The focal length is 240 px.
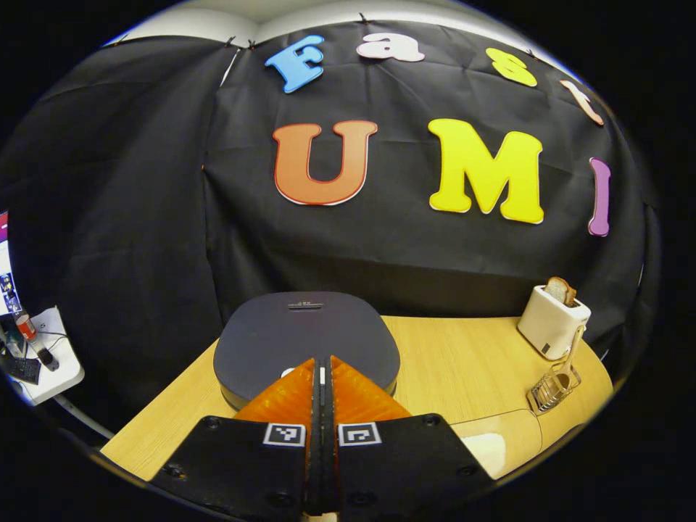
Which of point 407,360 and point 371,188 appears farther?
point 371,188

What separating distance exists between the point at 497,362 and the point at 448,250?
0.346 metres

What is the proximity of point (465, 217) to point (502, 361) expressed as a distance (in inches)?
16.15

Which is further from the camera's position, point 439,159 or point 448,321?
point 448,321

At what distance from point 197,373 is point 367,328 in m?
0.362

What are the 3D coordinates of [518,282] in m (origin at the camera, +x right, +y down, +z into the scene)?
(0.499, 0.068, 0.534)

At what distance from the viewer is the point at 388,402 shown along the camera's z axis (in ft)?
0.298

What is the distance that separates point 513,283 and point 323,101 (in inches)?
32.56

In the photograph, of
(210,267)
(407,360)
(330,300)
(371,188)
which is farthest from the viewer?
(210,267)

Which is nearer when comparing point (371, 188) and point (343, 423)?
point (343, 423)

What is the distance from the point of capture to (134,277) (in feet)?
1.594

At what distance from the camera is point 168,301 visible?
59.1 cm

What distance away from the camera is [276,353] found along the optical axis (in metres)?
0.205

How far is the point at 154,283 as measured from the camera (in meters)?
0.544

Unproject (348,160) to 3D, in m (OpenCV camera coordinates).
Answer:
(0.006, -0.305, 0.562)

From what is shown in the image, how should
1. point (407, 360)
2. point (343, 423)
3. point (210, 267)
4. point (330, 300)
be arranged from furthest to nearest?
point (210, 267) > point (407, 360) > point (330, 300) > point (343, 423)

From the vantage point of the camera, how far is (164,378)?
562 millimetres

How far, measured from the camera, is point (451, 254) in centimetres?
56.4

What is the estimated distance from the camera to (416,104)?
463mm

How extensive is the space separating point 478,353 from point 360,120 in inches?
29.13

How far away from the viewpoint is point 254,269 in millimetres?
725

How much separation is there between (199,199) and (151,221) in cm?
19.0

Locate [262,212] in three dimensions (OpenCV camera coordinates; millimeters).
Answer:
(-248, -162, 628)
